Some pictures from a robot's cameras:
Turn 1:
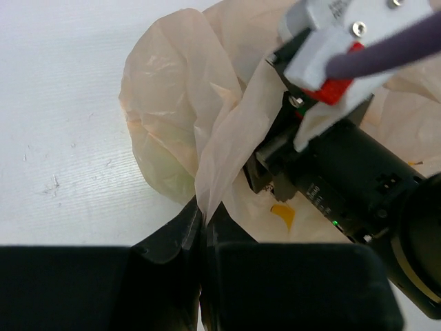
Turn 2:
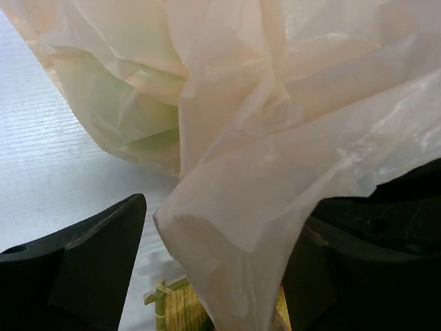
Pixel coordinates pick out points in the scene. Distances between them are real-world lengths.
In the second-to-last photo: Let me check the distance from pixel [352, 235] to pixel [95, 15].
Roughly 13.9 inches.
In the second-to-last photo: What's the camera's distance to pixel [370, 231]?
Around 5.5 inches.
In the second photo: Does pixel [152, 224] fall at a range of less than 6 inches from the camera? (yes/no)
No
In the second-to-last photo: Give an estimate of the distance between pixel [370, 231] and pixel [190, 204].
approx 3.8 inches
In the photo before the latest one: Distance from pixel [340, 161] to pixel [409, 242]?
Straight line: 2.1 inches.
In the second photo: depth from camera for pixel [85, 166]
Depth: 8.3 inches.
